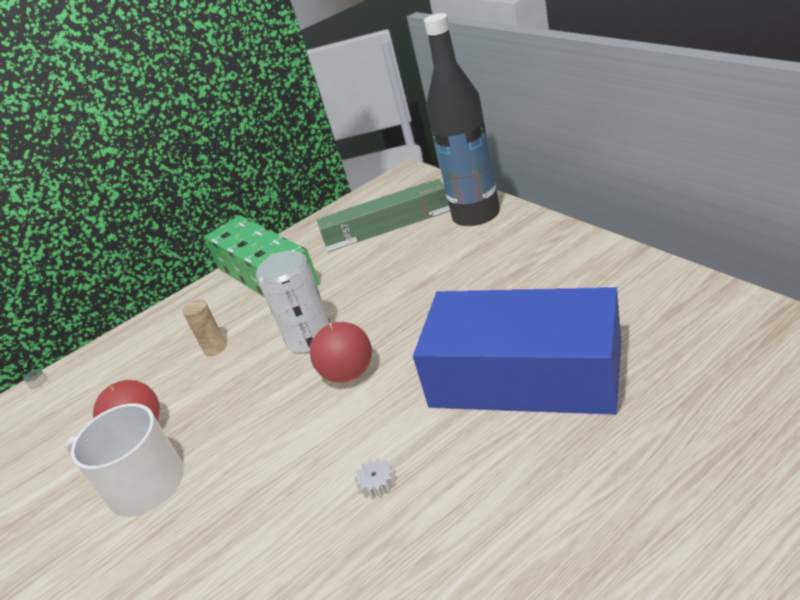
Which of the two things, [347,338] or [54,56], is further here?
[54,56]

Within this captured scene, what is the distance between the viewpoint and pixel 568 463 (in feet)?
2.382

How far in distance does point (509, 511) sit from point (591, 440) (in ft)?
0.377

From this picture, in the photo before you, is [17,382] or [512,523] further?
[17,382]

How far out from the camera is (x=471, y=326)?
2.620 feet

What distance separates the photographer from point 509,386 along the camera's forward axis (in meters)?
0.774

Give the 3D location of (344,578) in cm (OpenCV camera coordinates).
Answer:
(-5.1, 25.8, 68.4)

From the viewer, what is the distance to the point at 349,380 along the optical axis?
0.878 metres

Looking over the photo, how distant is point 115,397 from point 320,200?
32.89 inches

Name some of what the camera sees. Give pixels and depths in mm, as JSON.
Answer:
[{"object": "nut", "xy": [35, 378], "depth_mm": 1043}, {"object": "box", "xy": [522, 350], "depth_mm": 749}]

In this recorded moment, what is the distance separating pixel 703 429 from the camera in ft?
2.362

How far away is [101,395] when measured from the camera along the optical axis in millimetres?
880

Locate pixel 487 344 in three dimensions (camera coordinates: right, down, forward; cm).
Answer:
(9.1, 4.6, 76.9)

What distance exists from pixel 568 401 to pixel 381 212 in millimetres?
485

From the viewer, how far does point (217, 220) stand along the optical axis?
1488 mm

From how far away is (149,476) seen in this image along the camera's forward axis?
0.790m

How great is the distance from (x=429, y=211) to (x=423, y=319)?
9.93 inches
